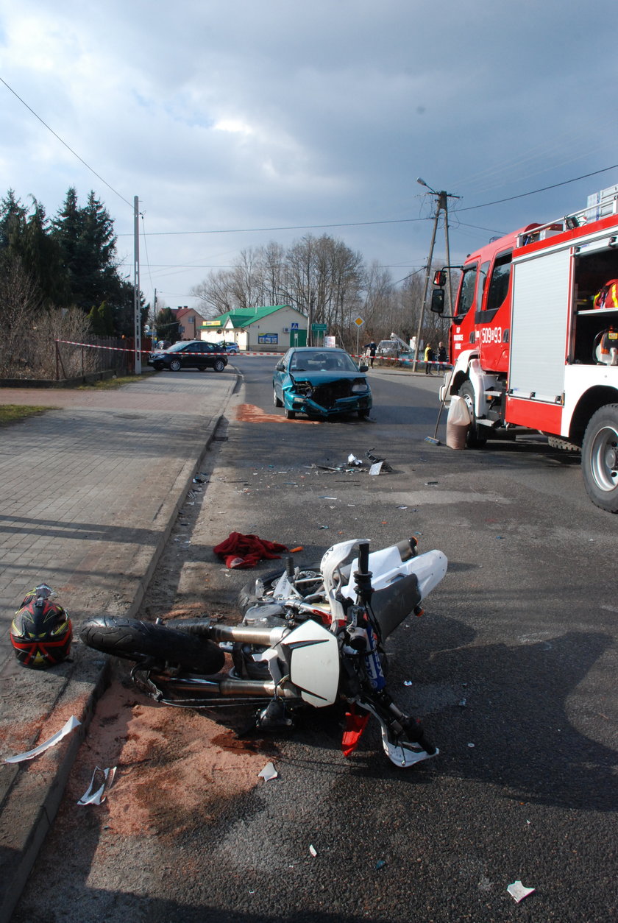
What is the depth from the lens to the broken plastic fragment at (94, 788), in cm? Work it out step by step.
Opposite edges: (78, 804), (116, 768)
Physical size parallel to the image plane ≈ 21.5 cm
Size in the image = √((116 - 78)² + (804 - 768)²) = 52 px
Focal length ≈ 690 px
Distance = focal length × physical size / size in the image = 690 × 21.5 / 52 = 285.3 cm
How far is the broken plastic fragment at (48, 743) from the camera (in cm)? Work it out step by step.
Opposite edges: (9, 763), (78, 719)
Physical size parallel to the image plane ≈ 34.4 cm
Size in the image = √((78 - 9)² + (763 - 719)²) = 82 px
Distance = focal length × physical size / size in the image = 690 × 34.4 / 82 = 289.5 cm
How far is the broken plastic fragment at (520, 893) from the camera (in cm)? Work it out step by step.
Opposite edges: (515, 901), (534, 888)
Physical size parallel to the image plane ≈ 7.7 cm
Size in the image = √((534 - 515)² + (901 - 888)²) = 23 px
Distance = focal length × physical size / size in the image = 690 × 7.7 / 23 = 231.0 cm
